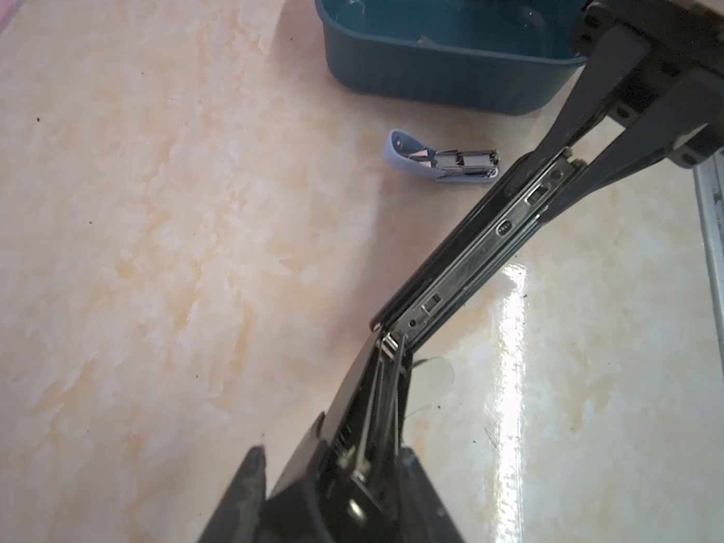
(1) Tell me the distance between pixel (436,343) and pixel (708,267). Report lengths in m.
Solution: 0.241 m
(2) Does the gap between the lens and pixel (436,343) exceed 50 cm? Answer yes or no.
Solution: No
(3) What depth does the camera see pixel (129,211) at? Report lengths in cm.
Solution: 28.4 cm
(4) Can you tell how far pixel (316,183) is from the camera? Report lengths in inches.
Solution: 12.2 in
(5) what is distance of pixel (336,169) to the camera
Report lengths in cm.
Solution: 31.6 cm
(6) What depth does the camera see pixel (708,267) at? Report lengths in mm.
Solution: 320 mm
